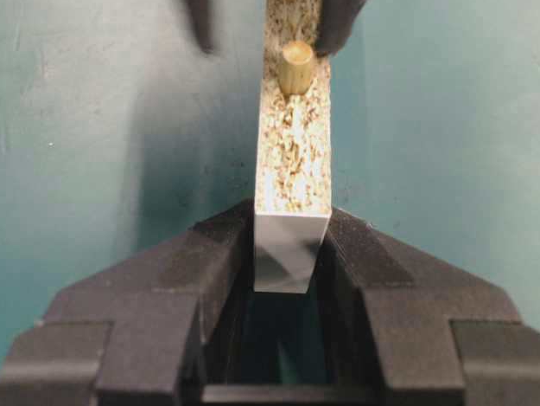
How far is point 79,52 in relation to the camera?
18.8 centimetres

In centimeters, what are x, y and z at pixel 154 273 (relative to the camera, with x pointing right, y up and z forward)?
(-1.8, -1.1, 8.7)

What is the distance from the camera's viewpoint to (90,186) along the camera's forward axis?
165mm

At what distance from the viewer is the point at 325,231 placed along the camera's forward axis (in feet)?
0.42

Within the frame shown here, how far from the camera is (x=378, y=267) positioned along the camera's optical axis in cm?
9.1

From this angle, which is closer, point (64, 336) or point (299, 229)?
point (64, 336)

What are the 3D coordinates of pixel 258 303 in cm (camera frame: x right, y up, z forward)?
(-0.3, -2.7, 15.0)

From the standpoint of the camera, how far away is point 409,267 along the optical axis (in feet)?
0.30

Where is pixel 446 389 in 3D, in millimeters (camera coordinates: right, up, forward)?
(20, -21, 63)

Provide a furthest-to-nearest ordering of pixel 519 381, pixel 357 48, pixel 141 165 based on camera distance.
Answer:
pixel 357 48
pixel 141 165
pixel 519 381

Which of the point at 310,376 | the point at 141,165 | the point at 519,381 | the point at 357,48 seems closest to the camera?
the point at 519,381

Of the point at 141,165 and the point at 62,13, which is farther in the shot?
the point at 62,13

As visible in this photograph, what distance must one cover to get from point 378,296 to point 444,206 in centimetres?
9.5

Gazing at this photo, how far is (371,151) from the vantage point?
6.80 inches

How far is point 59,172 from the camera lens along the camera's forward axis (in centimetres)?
16.7

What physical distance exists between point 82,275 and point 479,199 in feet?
0.39

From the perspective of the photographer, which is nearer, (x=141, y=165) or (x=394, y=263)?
(x=394, y=263)

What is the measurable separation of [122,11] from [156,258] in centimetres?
13.3

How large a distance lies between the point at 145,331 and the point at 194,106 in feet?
0.39

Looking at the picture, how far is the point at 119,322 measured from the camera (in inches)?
2.87

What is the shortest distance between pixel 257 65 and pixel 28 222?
0.09 meters

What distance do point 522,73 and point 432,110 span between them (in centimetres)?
3.7

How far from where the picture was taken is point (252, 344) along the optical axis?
145 mm
